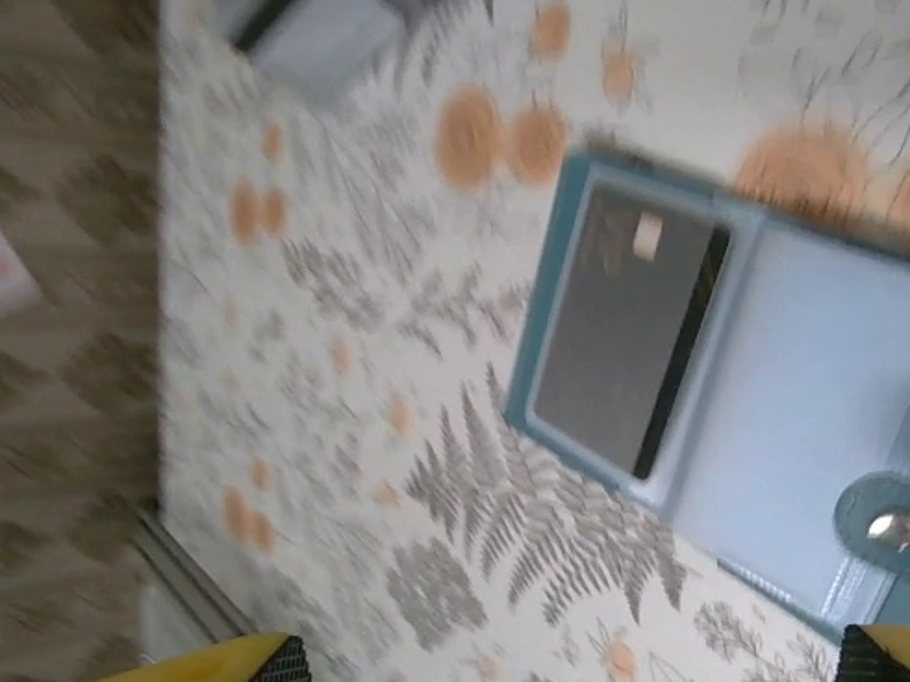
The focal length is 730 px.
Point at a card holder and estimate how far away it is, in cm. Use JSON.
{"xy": [816, 401], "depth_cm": 19.1}
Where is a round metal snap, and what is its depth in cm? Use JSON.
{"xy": [896, 527], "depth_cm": 15.3}
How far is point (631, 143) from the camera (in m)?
0.24
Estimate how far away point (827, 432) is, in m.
0.19
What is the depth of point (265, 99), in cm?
41.0
